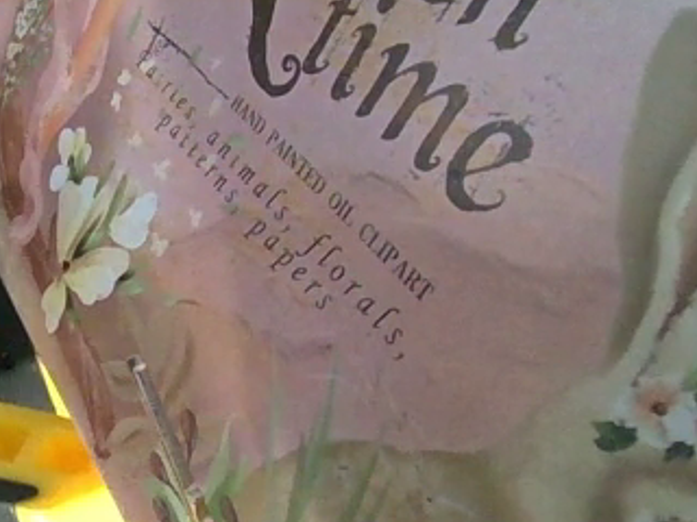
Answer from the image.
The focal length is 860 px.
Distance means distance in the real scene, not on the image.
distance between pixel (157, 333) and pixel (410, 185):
4.7 cm
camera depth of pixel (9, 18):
17.1 cm
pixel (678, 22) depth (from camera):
8.2 cm
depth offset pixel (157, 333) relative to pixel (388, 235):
2.4 cm
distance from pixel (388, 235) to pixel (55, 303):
7.1 cm
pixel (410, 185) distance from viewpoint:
9.9 cm
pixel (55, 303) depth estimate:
14.4 cm
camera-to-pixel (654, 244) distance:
8.0 cm
